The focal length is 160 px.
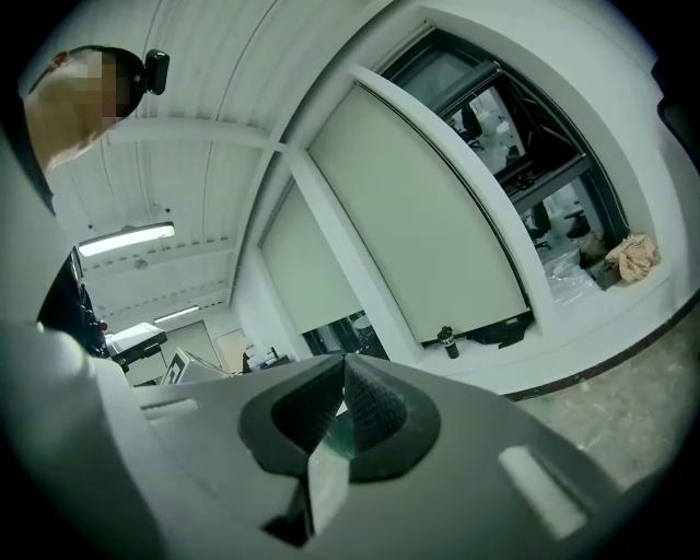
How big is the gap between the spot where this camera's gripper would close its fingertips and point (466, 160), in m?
0.866

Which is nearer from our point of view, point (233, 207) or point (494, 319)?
point (494, 319)

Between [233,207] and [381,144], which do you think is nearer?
[381,144]

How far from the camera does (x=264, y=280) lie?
2.187 metres

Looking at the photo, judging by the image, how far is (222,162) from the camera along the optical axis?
1.133 metres

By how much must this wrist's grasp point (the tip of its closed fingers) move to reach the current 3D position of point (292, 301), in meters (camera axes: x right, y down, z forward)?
(-0.734, 0.259, 1.902)

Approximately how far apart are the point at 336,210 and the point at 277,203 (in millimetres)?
1034

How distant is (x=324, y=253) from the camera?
1.433 m

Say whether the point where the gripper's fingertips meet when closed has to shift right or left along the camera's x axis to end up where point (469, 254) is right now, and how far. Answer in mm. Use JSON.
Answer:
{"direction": "right", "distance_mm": 614}

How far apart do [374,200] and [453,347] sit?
1.007 metres

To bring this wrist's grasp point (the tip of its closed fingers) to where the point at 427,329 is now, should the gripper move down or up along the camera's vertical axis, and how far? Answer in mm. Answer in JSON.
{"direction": "down", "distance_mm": 287}

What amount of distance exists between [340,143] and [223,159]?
1.120m

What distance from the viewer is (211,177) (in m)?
1.195

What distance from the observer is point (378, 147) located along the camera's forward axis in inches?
34.65

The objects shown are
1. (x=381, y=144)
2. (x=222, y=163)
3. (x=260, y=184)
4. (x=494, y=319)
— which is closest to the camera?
(x=494, y=319)

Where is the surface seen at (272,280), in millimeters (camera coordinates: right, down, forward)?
(-1133, 55, 2255)

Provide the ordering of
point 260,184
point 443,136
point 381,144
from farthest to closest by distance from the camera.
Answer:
point 260,184
point 381,144
point 443,136

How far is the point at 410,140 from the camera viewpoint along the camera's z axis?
756mm

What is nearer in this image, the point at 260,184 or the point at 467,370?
the point at 467,370

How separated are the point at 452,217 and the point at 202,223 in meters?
2.576

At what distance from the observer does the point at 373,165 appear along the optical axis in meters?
0.940

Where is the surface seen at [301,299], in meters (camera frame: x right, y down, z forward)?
(-0.579, 0.261, 1.862)

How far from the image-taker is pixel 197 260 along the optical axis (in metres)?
2.117

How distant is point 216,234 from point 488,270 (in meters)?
2.950

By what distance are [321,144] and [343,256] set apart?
0.993 m

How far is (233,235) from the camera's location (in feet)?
7.122

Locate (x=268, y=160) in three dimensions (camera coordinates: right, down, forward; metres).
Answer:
(-0.773, -1.094, 1.260)
